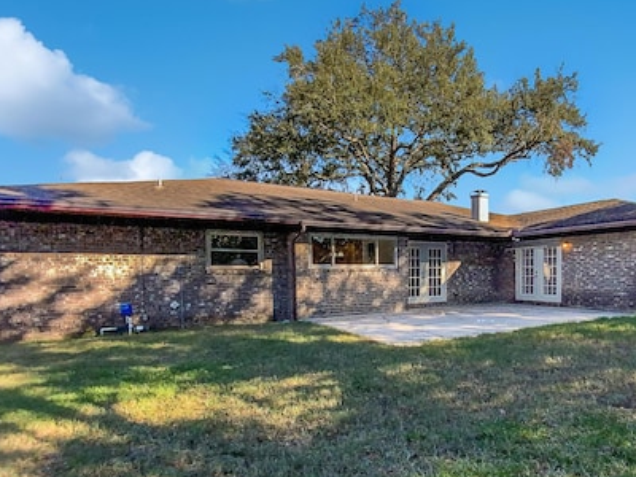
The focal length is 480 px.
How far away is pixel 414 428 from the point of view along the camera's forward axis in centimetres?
378

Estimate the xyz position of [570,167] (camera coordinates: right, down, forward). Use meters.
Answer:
(13.31, -3.78, 24.37)

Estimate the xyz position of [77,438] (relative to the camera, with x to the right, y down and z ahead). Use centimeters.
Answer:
(-189, 161, 407)

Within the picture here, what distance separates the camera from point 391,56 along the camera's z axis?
78.4 ft

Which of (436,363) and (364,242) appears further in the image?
(364,242)

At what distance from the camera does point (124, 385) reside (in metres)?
5.78

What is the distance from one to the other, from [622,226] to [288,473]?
12243 millimetres

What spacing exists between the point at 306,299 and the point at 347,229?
7.08 feet

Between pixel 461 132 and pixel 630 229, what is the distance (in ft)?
41.9

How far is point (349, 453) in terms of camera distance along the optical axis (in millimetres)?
3341

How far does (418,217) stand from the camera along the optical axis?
15.4 m

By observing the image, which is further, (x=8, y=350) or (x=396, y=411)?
(x=8, y=350)

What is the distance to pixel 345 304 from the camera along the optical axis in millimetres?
13078

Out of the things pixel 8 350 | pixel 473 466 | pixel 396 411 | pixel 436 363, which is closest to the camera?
pixel 473 466

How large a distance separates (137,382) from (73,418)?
1342mm

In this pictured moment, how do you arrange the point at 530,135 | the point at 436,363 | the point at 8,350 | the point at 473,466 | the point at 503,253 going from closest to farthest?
the point at 473,466 → the point at 436,363 → the point at 8,350 → the point at 503,253 → the point at 530,135

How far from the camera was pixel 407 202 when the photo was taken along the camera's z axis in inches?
725

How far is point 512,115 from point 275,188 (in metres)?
14.0

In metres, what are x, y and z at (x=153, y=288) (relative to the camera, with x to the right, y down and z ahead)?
(-3.54, 1.15, 11.38)

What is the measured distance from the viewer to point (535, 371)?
5.41m

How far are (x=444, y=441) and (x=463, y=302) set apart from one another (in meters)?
12.5

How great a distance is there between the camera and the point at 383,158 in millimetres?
25684
